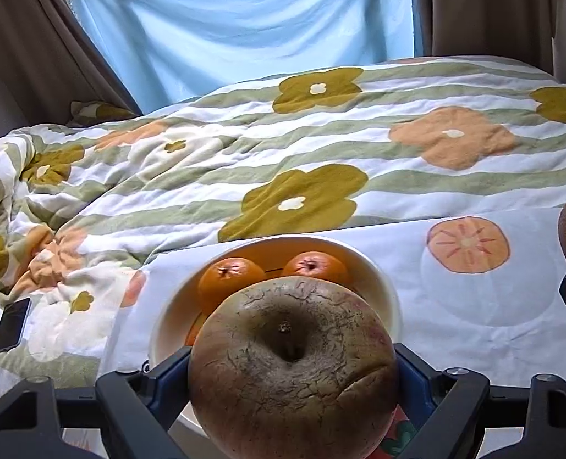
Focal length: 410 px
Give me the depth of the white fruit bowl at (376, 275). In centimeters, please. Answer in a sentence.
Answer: The white fruit bowl at (376, 275) sits 31.8 centimetres from the camera.
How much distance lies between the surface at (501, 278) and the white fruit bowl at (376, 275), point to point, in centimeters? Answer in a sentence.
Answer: The 3D distance between the surface at (501, 278) and the white fruit bowl at (376, 275) comes to 12.1 centimetres.
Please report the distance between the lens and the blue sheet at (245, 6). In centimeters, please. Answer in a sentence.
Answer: Seen from the camera, the blue sheet at (245, 6) lies at a depth of 140.0 centimetres.
